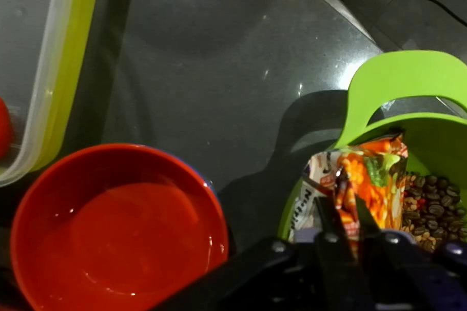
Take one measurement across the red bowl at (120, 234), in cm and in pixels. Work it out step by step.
Physical size ≈ 13.5 cm
Edge pixels: (29, 302), (192, 169)
Size in pixels = √((192 − 29)² + (302 − 169)²) = 210 px
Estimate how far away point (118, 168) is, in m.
0.28
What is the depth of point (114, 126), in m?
0.29
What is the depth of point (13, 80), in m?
0.28
